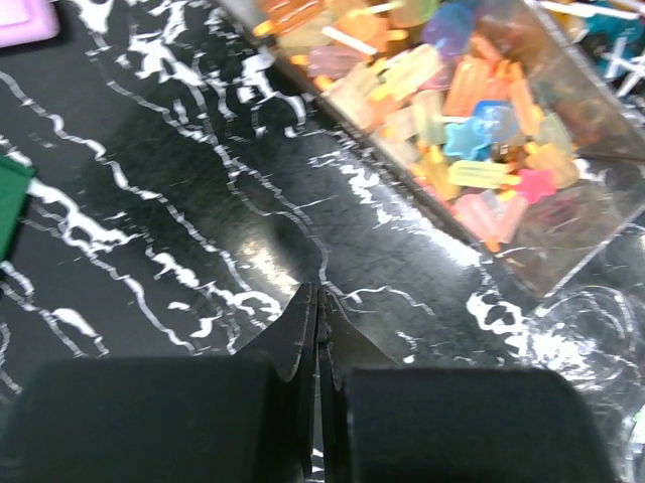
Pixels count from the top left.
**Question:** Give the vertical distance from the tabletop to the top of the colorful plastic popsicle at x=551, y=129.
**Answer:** 0.024m.

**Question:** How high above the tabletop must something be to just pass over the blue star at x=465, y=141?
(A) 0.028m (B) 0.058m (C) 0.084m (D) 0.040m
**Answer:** (A)

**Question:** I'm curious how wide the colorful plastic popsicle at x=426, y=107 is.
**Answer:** 0.014m.

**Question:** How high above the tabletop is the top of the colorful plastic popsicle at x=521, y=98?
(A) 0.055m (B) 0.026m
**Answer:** (B)

